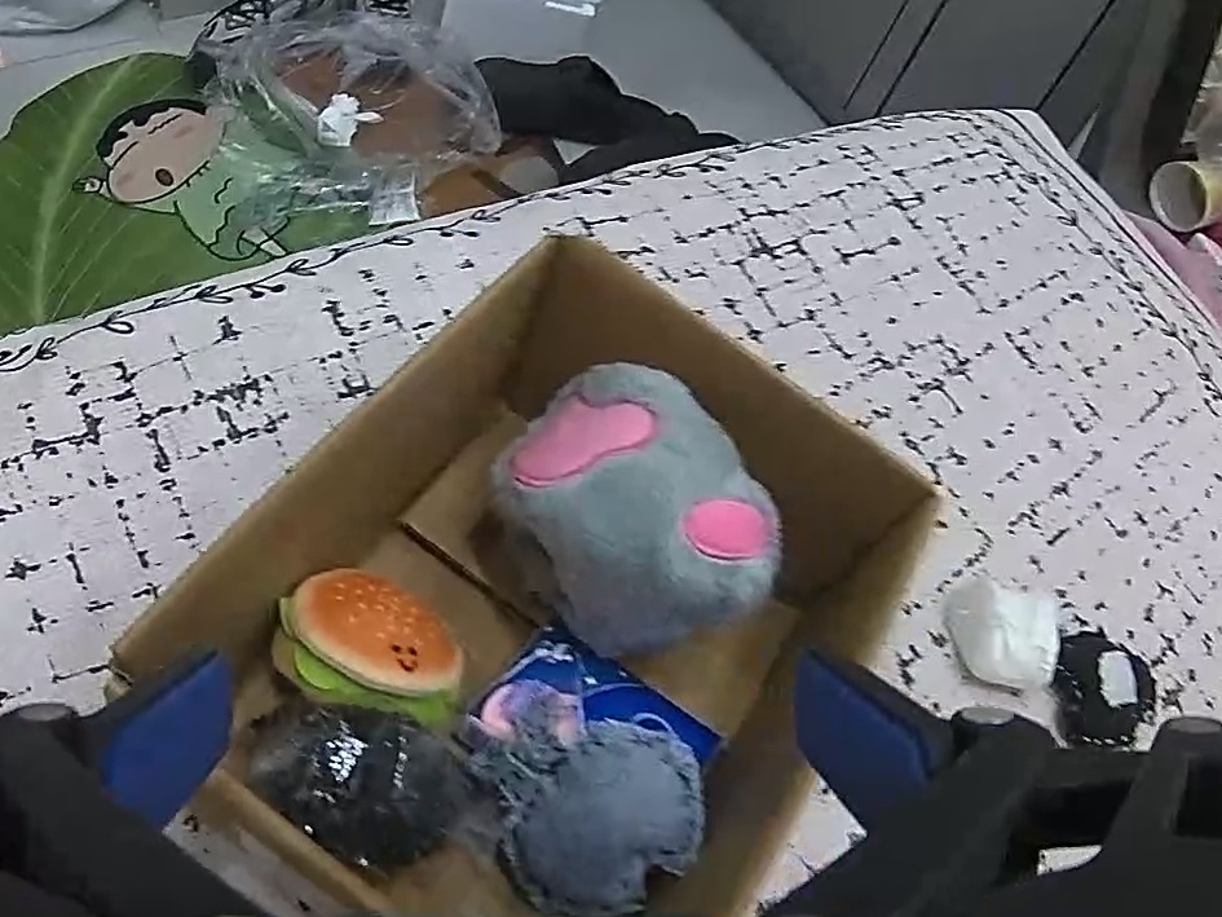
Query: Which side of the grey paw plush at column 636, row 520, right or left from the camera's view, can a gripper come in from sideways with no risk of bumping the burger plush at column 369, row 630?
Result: right
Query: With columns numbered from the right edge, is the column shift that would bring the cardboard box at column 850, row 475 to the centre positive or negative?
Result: positive
